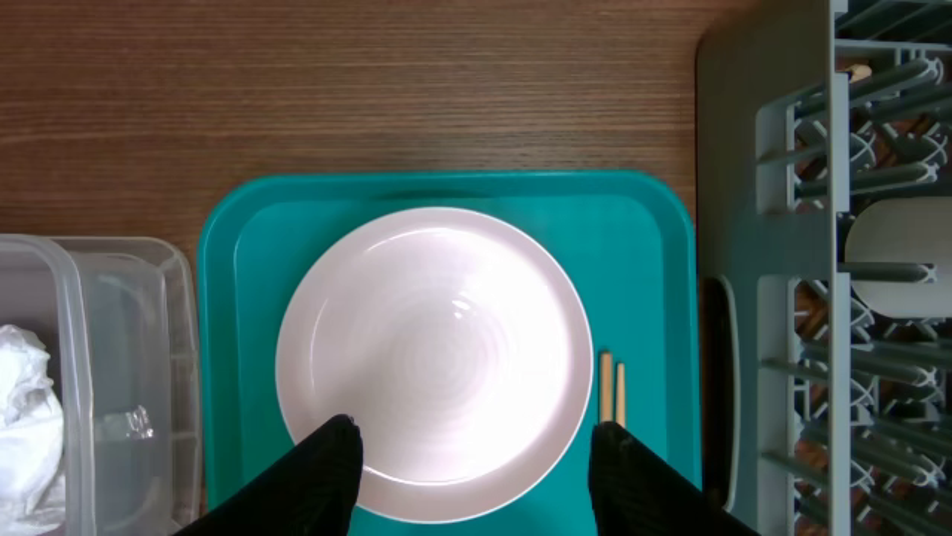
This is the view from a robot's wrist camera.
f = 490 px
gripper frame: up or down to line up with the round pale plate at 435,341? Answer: down
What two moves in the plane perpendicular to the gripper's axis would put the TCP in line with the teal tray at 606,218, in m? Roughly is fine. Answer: 0.08 to the right, then 0.04 down
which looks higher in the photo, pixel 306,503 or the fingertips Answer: the fingertips
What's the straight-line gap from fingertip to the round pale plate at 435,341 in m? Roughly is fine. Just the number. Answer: 0.20
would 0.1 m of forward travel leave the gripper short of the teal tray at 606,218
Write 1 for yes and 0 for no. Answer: 1
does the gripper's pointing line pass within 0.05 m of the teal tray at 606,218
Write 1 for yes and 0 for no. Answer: 0
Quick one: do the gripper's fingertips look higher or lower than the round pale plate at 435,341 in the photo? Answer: lower
